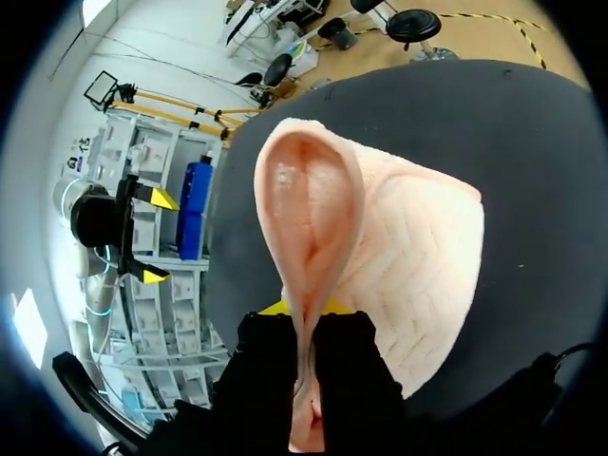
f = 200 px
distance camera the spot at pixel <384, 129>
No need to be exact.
Around 0.21 metres.
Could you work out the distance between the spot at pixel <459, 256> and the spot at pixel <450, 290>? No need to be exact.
Around 0.03 metres.
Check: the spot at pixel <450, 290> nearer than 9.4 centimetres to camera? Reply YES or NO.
NO.
